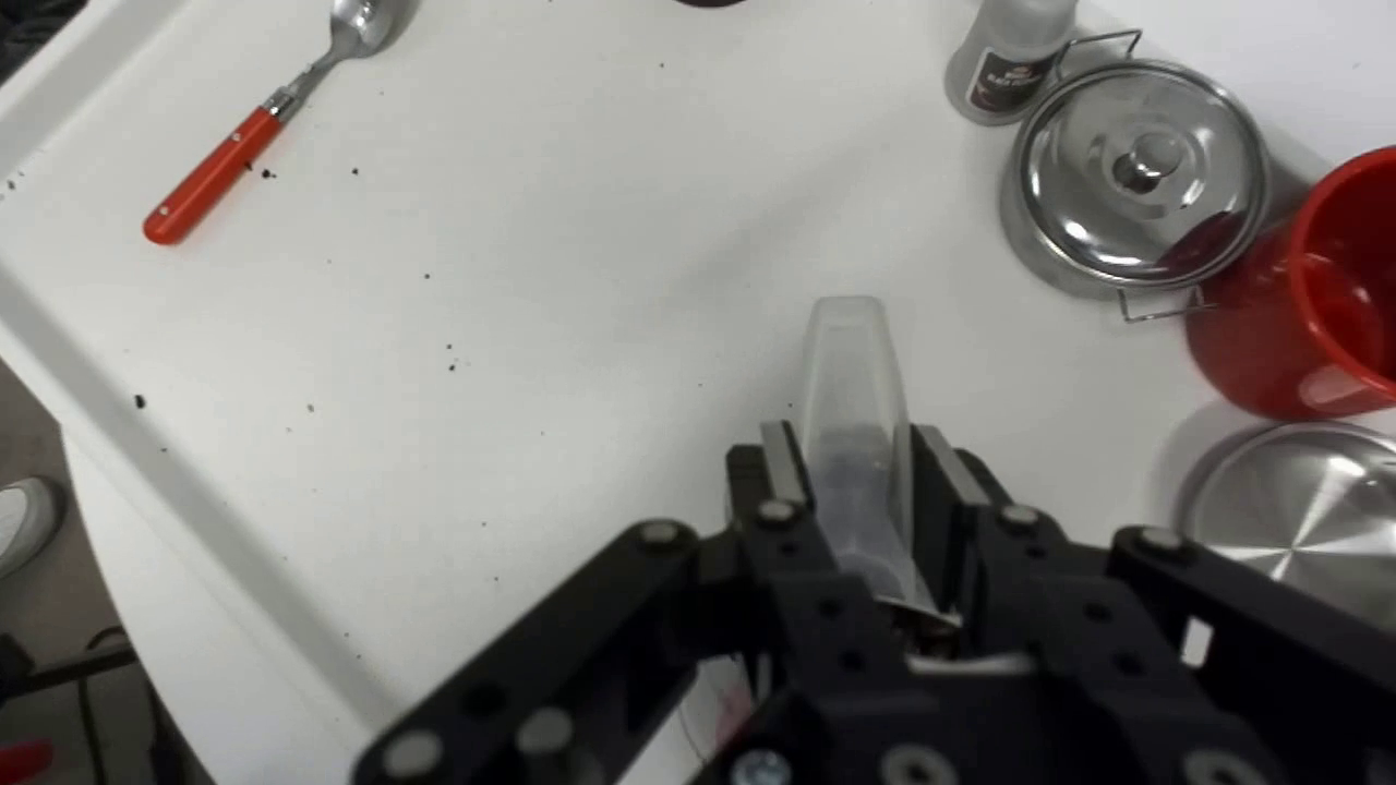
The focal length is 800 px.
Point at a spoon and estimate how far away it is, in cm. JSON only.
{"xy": [187, 200], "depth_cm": 38.9}
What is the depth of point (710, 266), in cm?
37.1
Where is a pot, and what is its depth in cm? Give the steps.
Position in the image: (1136, 176)
Edge pixels: (1085, 296), (1191, 71)
Size in the image = √((1191 - 1085)² + (296 - 71)²) = 249 px
Actual size ≈ 10.2 cm
Depth = focal length · actual size / size in the image = 800 · 10.2 / 249 = 32.8 cm
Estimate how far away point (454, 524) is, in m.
0.37
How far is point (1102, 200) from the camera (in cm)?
32.3
